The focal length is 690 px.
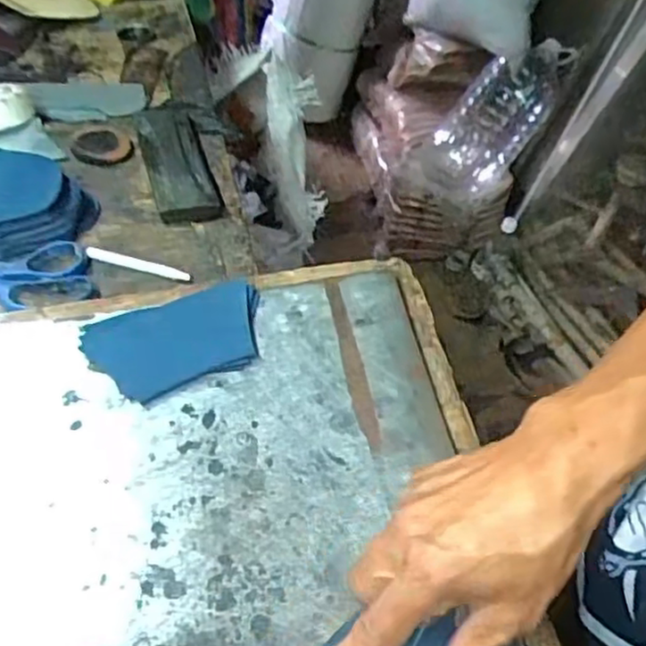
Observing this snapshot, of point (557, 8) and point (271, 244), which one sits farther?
point (557, 8)

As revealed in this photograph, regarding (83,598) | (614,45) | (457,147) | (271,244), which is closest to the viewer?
(83,598)

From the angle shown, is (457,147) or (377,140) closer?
(457,147)

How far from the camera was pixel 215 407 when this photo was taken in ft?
1.463

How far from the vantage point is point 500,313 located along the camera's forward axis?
69.06 inches

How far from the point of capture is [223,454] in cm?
42.6

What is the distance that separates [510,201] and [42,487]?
1556 millimetres

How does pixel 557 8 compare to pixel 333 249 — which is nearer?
pixel 557 8

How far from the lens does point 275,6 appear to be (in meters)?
2.033

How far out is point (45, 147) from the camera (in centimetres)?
64.8

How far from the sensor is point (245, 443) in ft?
1.413

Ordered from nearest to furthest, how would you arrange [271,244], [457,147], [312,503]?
[312,503], [271,244], [457,147]

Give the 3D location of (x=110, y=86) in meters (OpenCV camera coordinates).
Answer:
(-0.232, -0.258, 0.753)

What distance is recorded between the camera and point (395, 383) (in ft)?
1.512

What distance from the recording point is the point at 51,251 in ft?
1.810

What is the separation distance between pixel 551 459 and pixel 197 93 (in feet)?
1.947

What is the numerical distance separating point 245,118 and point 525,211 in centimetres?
90.8

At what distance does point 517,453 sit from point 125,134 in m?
0.498

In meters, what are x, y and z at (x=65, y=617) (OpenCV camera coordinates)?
(-0.136, 0.155, 0.364)

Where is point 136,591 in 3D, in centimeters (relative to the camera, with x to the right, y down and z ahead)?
(-10.1, 14.5, 37.4)

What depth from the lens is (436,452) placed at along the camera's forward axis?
16.89 inches

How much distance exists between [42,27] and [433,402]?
67.5 cm

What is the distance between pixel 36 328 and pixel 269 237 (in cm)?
52.8
